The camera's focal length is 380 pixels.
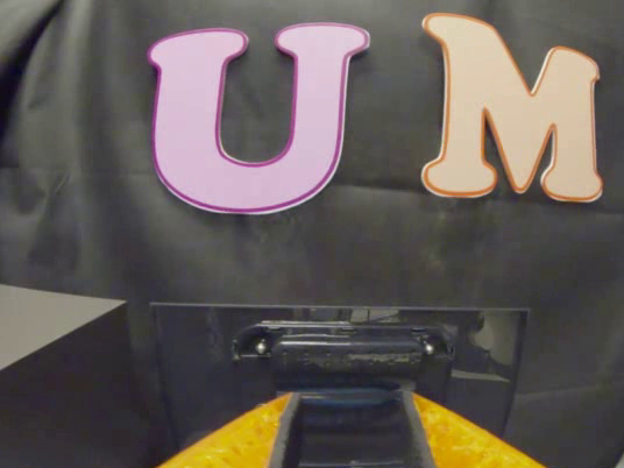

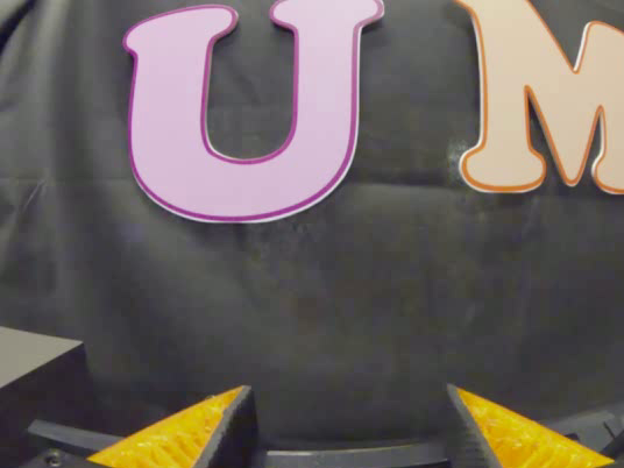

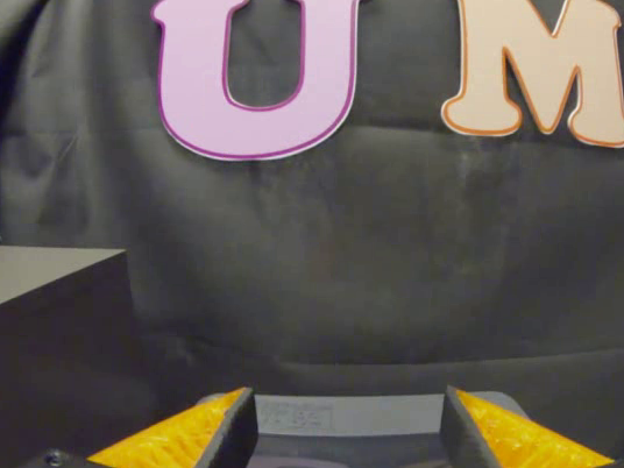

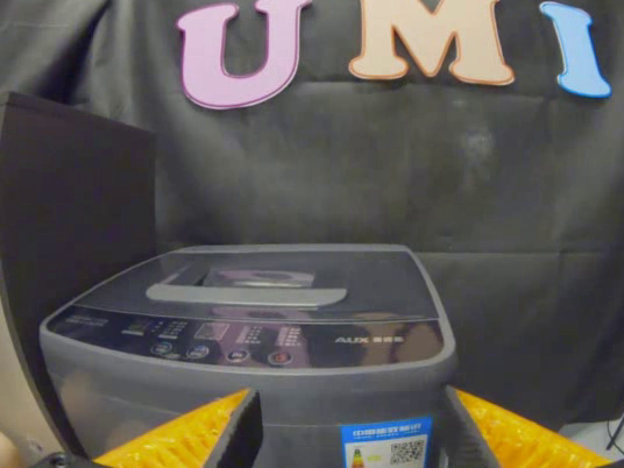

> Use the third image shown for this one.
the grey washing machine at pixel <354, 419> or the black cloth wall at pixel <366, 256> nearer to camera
grey washing machine
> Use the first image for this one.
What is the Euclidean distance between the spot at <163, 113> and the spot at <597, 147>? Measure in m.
0.677
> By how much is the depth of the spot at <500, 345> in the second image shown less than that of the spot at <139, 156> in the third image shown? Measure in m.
0.097
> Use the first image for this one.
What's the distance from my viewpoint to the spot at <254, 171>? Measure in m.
0.492
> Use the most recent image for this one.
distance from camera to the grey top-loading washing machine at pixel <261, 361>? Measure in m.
0.239
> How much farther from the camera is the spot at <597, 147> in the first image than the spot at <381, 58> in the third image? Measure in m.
0.068
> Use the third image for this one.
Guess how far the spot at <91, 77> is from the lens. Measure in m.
0.477
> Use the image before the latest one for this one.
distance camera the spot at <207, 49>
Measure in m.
0.446
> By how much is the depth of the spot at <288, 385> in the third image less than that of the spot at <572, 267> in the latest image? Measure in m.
0.128
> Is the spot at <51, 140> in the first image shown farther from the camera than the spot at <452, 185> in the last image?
No.
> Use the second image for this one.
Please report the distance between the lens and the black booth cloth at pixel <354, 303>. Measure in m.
0.409
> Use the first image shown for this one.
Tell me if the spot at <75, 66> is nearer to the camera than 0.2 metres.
No.
